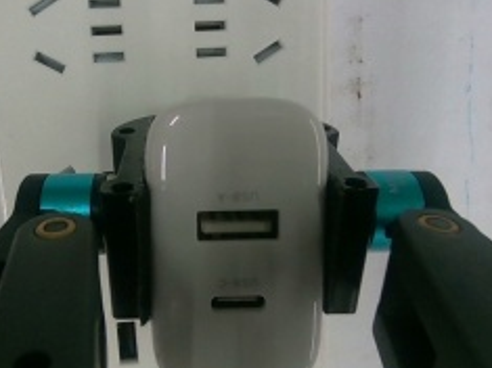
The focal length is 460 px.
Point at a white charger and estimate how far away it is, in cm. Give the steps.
Position in the image: (235, 162)
Endpoints: (153, 243), (321, 243)
Apparent size = 321 − 153 = 168 px
Real size ≈ 3.3 cm
Depth = focal length × real size ÷ apparent size = 460 × 3.3 ÷ 168 = 9.0 cm
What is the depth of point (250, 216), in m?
0.088
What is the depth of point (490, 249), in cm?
6.9
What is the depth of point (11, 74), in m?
0.110
